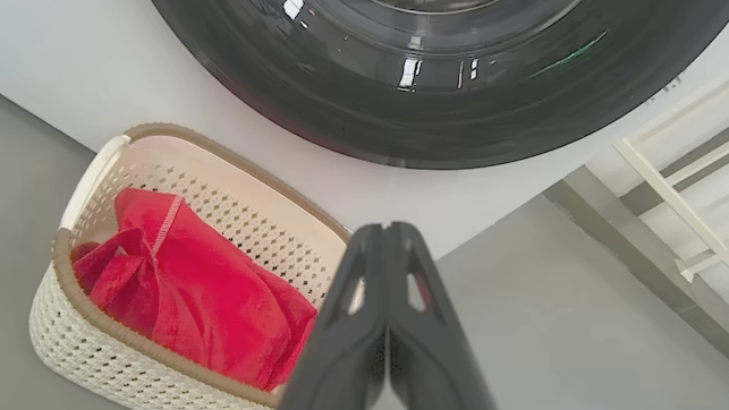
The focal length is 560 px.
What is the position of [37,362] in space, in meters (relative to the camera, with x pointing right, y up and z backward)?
(-0.282, -0.138, -0.488)

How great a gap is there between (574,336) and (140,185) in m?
1.012

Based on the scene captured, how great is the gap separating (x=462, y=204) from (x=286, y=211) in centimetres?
19.6

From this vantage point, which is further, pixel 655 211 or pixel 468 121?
pixel 655 211

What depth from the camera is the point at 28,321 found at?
0.501 metres

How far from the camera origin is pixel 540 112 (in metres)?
0.479

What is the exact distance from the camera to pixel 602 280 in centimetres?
154.6

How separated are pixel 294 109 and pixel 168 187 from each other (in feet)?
0.605

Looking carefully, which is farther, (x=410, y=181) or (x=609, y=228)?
(x=609, y=228)

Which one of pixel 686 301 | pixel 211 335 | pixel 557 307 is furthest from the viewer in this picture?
pixel 686 301

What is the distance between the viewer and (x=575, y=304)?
1.332 metres

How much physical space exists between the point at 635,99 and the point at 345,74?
0.250 m

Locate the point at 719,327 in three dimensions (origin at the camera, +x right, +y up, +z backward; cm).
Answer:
(123.1, -42.9, -184.6)

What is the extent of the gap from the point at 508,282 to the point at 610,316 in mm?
467

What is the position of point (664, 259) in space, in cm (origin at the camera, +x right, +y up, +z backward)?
(102.0, -18.9, -181.7)

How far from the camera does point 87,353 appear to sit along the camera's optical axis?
43.4 cm

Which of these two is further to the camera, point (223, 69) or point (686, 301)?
point (686, 301)

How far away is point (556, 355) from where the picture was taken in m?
1.127

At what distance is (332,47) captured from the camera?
0.486m

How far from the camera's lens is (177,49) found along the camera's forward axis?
518mm

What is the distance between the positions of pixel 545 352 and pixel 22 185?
3.122 feet

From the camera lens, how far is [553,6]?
0.457 meters

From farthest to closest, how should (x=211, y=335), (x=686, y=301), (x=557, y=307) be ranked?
(x=686, y=301)
(x=557, y=307)
(x=211, y=335)
